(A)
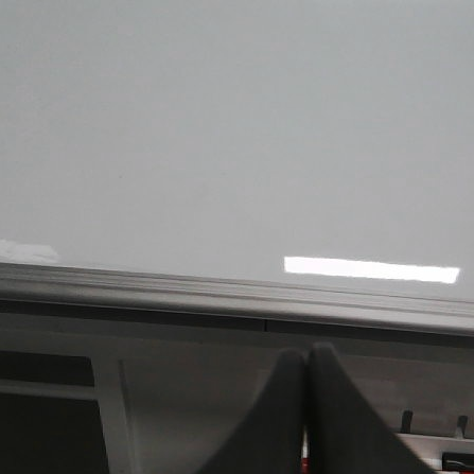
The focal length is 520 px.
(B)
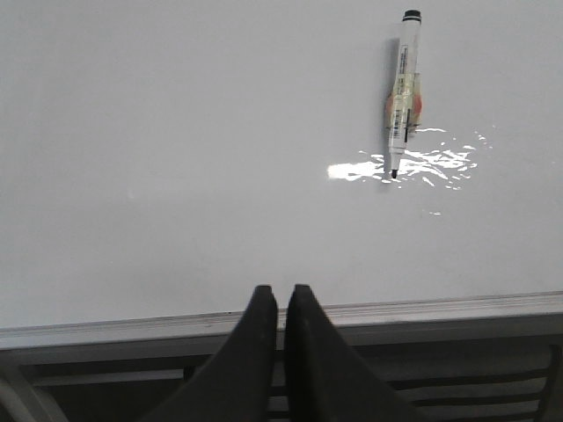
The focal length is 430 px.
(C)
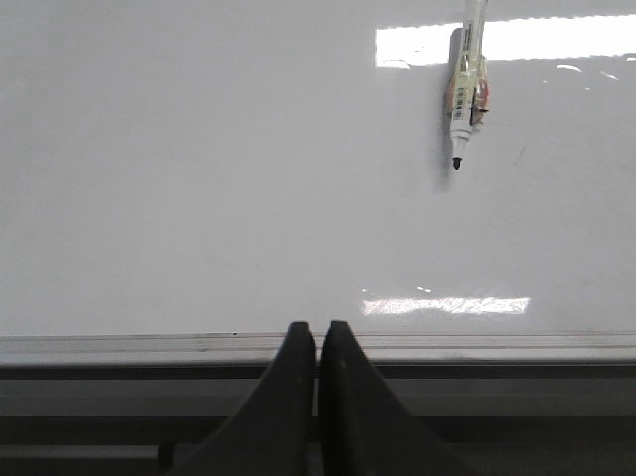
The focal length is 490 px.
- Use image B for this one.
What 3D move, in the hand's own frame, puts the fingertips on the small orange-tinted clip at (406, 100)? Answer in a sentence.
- The three-part move needed to put the fingertips on the small orange-tinted clip at (406, 100) is 10.6 cm to the right, 1.8 cm up and 26.0 cm forward.
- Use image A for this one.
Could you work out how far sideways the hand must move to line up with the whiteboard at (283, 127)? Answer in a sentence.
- The arm's lateral step to align the jaws with the whiteboard at (283, 127) is 1.3 cm to the left.
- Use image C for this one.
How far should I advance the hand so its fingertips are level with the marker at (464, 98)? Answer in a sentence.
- Projected onto the approach axis, the distance from the fingertips to the marker at (464, 98) comes to 24.8 cm.
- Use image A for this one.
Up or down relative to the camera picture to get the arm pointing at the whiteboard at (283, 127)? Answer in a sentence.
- For the fingers to point right at the whiteboard at (283, 127), the wrist-cam view says move up.
